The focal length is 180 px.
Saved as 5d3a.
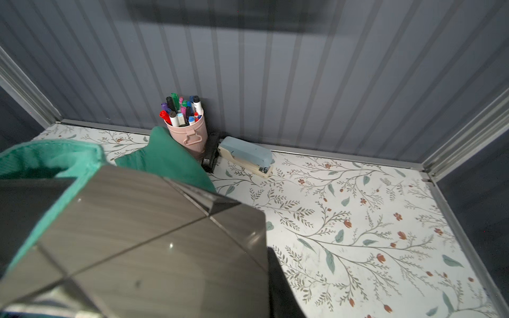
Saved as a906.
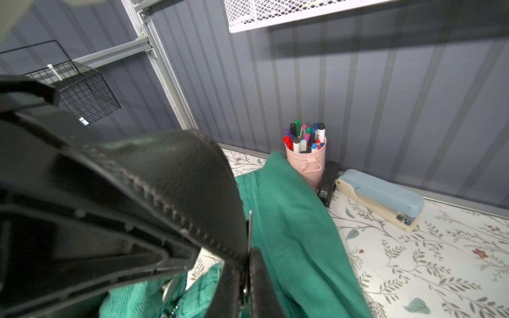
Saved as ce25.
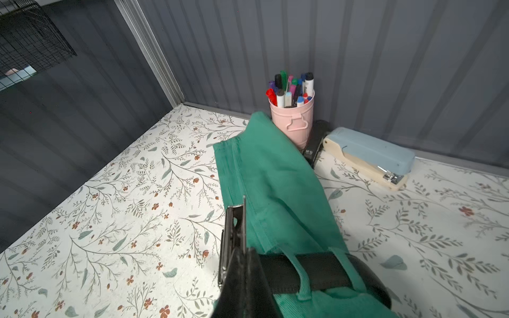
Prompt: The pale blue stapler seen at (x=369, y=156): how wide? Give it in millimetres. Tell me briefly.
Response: About 65 millimeters across.

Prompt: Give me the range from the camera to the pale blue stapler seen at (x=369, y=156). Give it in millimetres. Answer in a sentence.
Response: It's roughly 317 millimeters from the lens.

